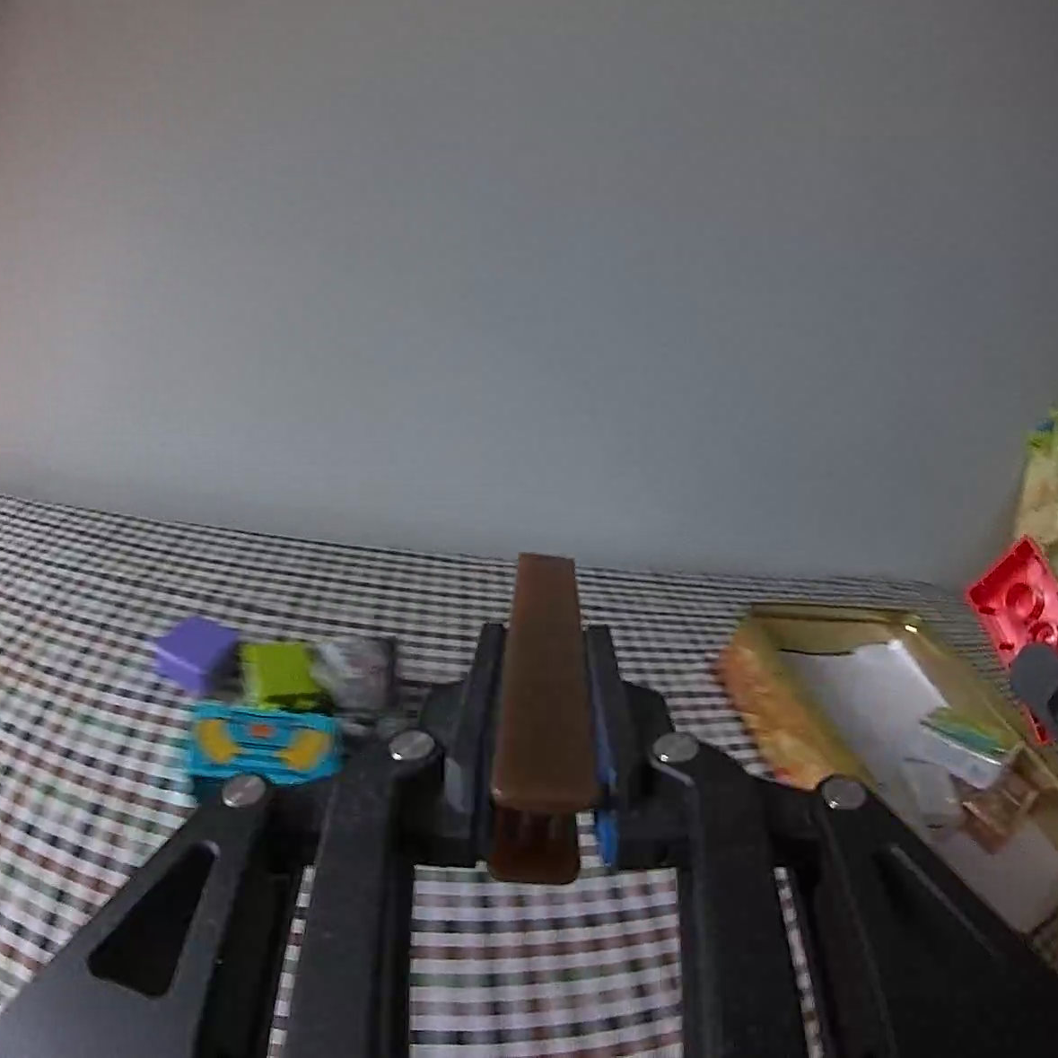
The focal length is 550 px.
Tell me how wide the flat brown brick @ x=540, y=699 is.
17 mm
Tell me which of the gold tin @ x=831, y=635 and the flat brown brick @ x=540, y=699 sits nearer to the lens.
The flat brown brick
